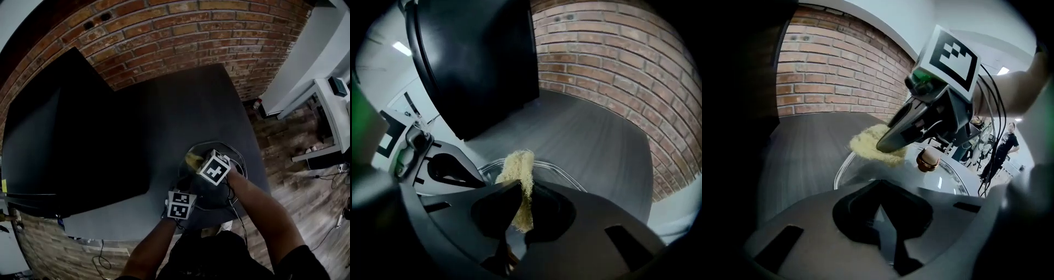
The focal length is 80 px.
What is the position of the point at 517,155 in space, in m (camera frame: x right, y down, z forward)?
(-0.014, 0.028, 0.127)

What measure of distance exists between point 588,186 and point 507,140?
8.76 inches

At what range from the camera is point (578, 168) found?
15.4 cm

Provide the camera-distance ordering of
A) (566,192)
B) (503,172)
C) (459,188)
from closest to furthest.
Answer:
1. (566,192)
2. (503,172)
3. (459,188)

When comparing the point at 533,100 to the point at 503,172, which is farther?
the point at 533,100

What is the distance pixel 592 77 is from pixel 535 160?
0.465 m

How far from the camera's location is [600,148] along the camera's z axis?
177mm

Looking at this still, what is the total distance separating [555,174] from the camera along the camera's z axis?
0.153m

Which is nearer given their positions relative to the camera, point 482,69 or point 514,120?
point 482,69

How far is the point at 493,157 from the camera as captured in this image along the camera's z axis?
0.648 ft

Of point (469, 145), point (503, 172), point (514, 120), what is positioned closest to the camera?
point (503, 172)

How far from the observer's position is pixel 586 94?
35.6cm

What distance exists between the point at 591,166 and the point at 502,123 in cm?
30.0

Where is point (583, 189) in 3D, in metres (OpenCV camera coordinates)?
(0.108, 0.097, 0.124)

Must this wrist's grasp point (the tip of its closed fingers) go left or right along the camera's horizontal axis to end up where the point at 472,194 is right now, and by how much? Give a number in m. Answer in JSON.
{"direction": "left", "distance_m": 0.036}

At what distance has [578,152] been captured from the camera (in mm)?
179

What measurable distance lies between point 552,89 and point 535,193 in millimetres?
587

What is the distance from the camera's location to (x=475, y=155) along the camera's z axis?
0.207 metres

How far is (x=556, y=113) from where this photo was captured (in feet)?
0.985

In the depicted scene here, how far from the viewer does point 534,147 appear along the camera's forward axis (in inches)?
8.19

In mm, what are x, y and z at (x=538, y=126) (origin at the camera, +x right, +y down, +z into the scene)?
(38, -38, 261)

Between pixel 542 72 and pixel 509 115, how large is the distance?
0.418 metres

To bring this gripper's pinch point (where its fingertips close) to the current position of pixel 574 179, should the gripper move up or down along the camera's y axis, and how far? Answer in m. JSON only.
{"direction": "down", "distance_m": 0.029}

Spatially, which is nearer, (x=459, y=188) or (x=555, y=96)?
(x=459, y=188)

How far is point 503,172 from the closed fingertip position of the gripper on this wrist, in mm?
31

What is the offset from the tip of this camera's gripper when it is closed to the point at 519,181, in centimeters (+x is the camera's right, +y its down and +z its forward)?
(-0.1, 0.2, -1.0)

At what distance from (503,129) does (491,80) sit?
15.9cm
